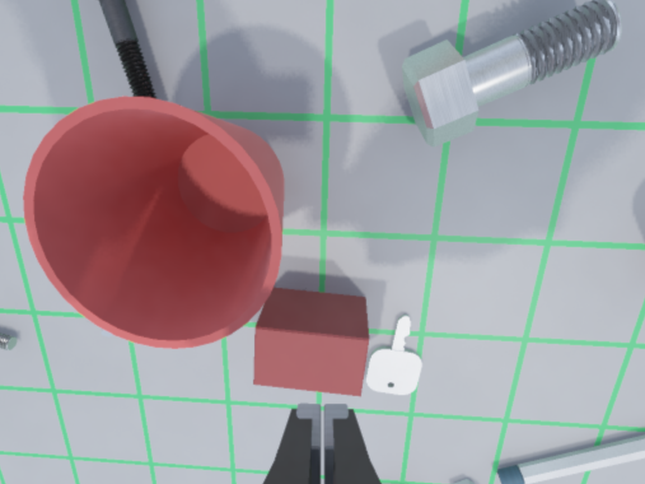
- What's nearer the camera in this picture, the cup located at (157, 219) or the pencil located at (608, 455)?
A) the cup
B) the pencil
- A)
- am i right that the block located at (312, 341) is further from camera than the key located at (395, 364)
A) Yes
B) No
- B)
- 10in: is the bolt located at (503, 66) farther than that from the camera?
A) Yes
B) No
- B)
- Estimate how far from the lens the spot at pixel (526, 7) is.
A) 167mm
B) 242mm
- A)
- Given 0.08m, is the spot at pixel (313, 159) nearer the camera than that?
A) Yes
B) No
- B)
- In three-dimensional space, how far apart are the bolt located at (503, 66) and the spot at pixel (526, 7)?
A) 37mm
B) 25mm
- A)
